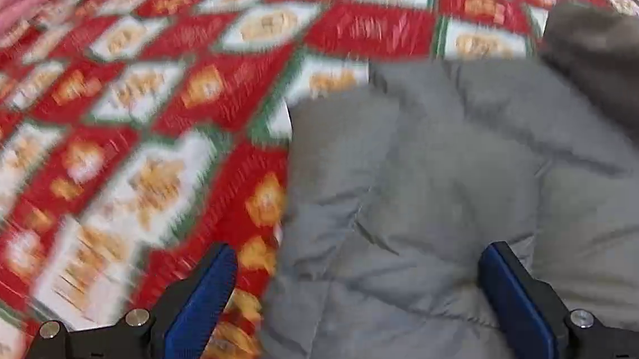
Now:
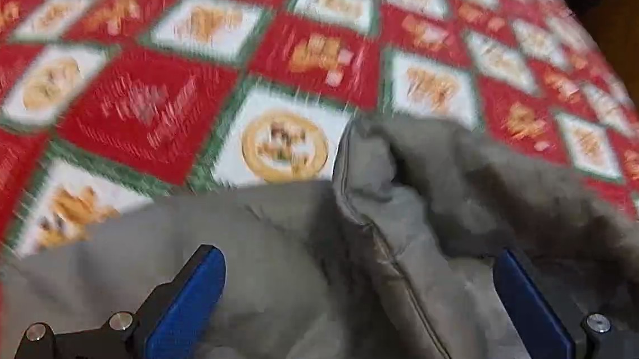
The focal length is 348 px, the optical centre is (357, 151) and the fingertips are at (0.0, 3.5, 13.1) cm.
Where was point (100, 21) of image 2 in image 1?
out of view
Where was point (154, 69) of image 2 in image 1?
[369, 11]
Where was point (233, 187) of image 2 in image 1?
[468, 60]
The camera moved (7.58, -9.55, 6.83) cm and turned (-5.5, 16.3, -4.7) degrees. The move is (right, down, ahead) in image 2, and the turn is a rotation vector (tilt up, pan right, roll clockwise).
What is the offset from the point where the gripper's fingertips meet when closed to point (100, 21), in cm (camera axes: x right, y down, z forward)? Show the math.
Match in image 1: out of view, so can't triangulate
Depth ~ 21.3 cm
Right of the camera ~ -21.1 cm
Down from the camera ~ -10.8 cm
Offset = (right, down, depth) - fingertips = (-21.1, -10.8, 21.3) - (0.0, 3.5, 13.1) = (-21.1, -14.3, 8.2) cm
Would closing now pinch that exact spot? no
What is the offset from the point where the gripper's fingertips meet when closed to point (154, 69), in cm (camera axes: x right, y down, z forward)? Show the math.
Match in image 1: (369, 11)
Lens distortion: too large to triangulate
Depth ~ 19.6 cm
Right of the camera ~ -13.3 cm
Down from the camera ~ -5.4 cm
Offset = (right, down, depth) - fingertips = (-13.3, -5.4, 19.6) - (0.0, 3.5, 13.1) = (-13.3, -8.9, 6.5) cm
Would closing now pinch that exact spot? no
